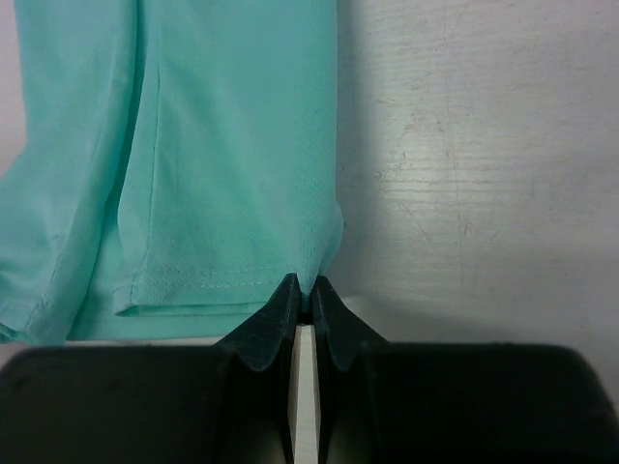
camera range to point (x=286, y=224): 158 millimeters.
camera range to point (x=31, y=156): 226 millimeters.
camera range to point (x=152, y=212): 184 millimeters.
